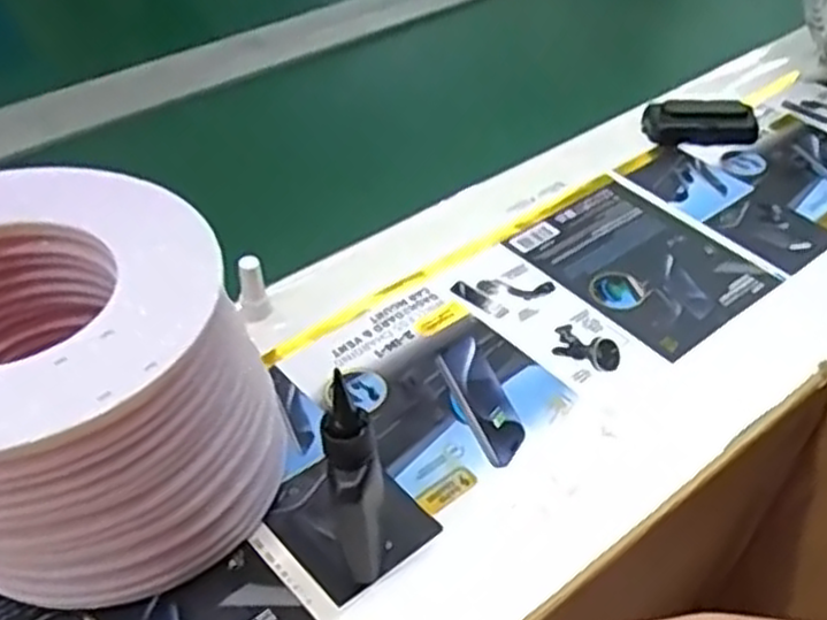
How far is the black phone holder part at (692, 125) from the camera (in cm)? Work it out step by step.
Edge pixels: (641, 122), (758, 123)
True span ~ 11.5 cm
Span in the image = sqrt((758 - 641)**2 + (123 - 122)**2) = 117 px
Focal length ~ 850 px
Distance = focal length * true span / span in the image = 850 * 11.5 / 117 = 83.5 cm
